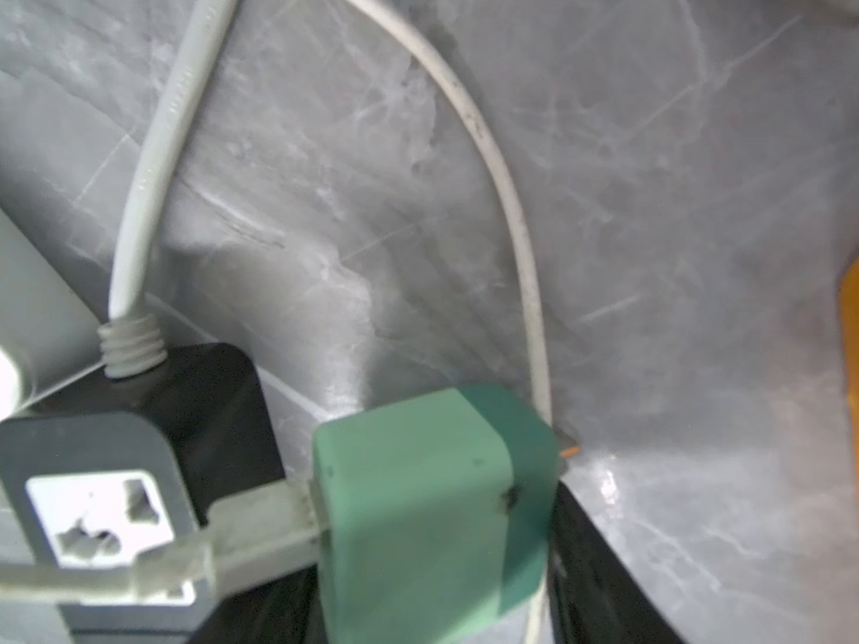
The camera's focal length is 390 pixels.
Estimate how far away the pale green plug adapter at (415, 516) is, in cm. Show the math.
Actual span ~ 4.2 cm
Endpoints: (327, 520), (550, 510)
Span in pixels = sqrt((550 - 327)**2 + (520 - 510)**2) = 223 px
Distance from the camera = focal length * actual span / span in pixels = 390 * 4.2 / 223 = 7.3 cm
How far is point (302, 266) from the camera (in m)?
0.102
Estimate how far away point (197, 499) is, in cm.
9.1
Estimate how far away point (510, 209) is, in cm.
9.1
